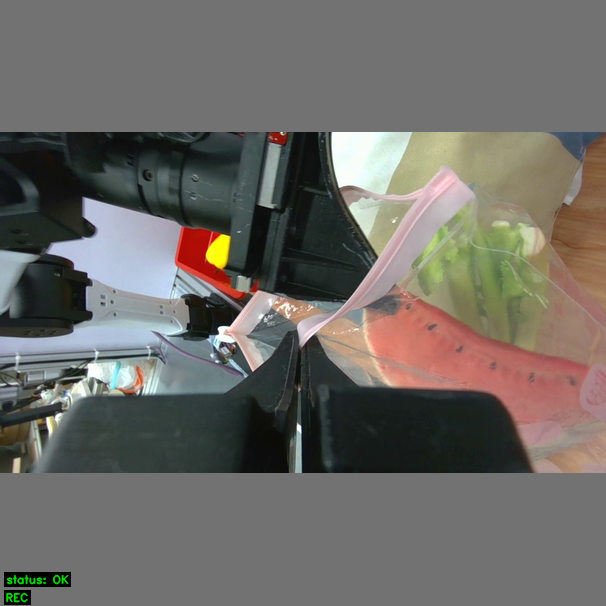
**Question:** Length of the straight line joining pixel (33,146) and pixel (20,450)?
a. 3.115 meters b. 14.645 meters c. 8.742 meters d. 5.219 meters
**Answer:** d. 5.219 meters

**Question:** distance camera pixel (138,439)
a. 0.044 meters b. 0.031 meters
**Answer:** b. 0.031 meters

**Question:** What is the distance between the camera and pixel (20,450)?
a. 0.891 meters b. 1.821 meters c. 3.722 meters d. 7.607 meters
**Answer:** c. 3.722 meters

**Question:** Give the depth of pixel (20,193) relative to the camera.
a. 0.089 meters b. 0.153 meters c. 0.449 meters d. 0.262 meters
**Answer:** b. 0.153 meters

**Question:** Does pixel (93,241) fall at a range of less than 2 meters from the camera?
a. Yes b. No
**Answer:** a. Yes

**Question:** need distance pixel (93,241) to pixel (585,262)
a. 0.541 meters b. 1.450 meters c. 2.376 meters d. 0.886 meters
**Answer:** d. 0.886 meters

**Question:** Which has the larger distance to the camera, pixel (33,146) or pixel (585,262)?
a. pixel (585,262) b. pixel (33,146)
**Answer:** a. pixel (585,262)

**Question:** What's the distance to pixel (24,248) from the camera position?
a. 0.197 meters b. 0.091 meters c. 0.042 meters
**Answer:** a. 0.197 meters

